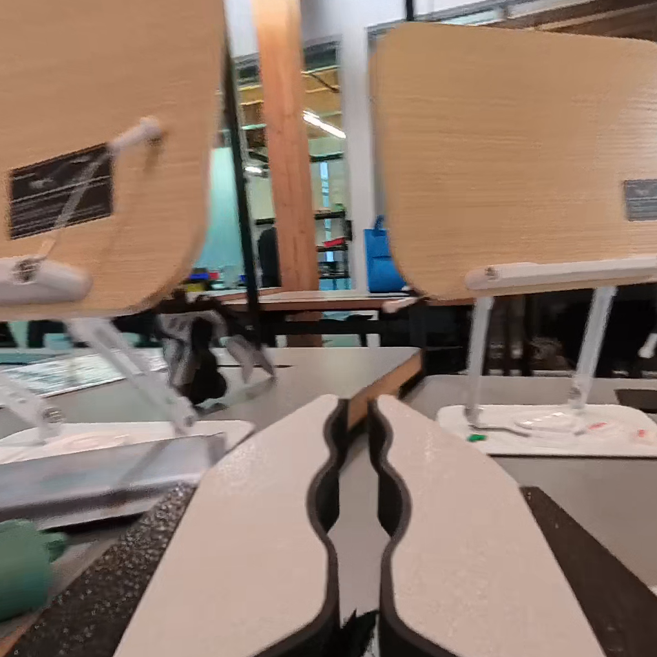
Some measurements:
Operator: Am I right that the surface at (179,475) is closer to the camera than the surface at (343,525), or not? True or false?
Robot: True
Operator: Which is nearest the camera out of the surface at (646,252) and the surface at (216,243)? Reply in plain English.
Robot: The surface at (646,252) is the nearer one.
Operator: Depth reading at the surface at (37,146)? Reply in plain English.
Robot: Maybe 0.313 m.
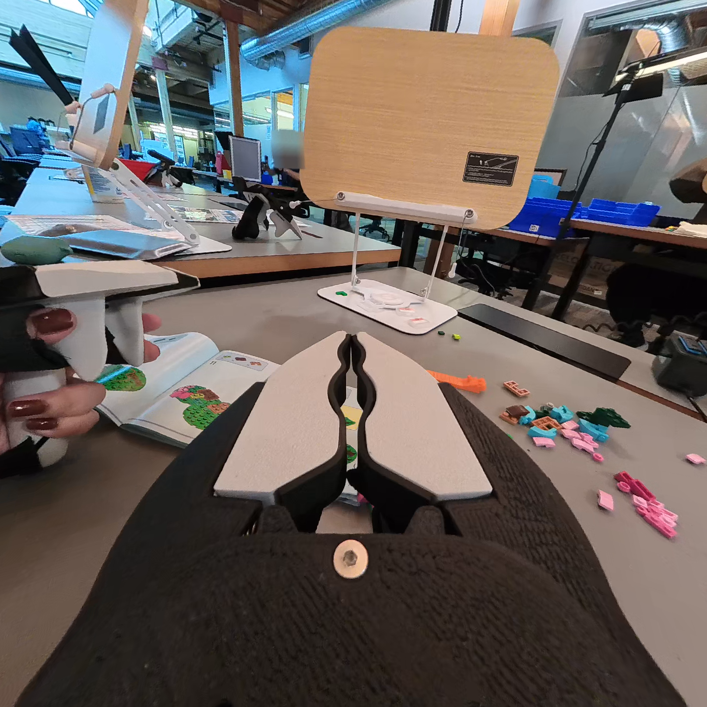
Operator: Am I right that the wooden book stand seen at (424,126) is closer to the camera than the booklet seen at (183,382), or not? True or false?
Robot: False
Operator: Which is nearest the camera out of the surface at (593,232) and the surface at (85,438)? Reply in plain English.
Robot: The surface at (85,438) is the nearer one.
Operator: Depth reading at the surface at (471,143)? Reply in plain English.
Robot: Maybe 0.423 m.
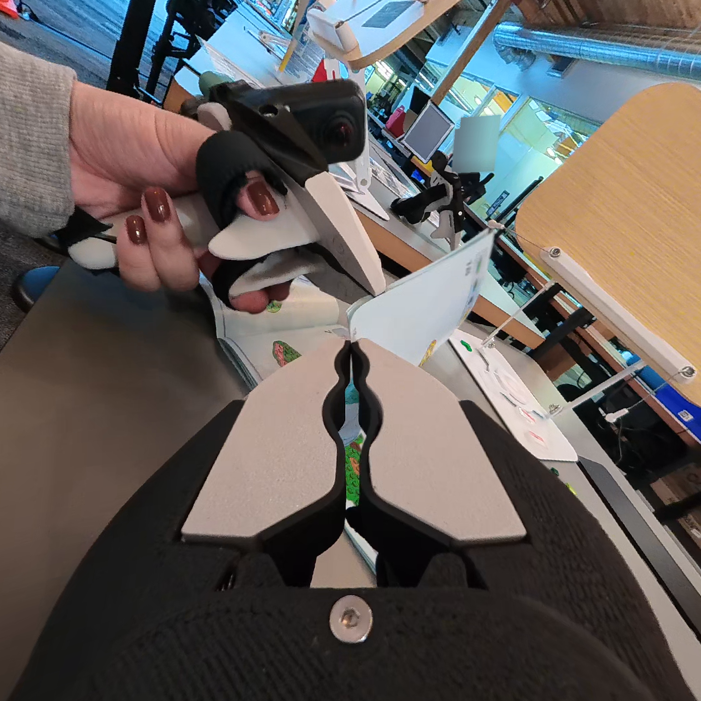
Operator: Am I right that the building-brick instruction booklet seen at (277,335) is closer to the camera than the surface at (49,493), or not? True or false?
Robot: False
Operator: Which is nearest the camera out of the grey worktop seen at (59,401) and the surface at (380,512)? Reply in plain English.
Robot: The surface at (380,512) is the nearer one.
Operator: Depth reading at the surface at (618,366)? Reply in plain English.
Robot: Maybe 1.689 m.
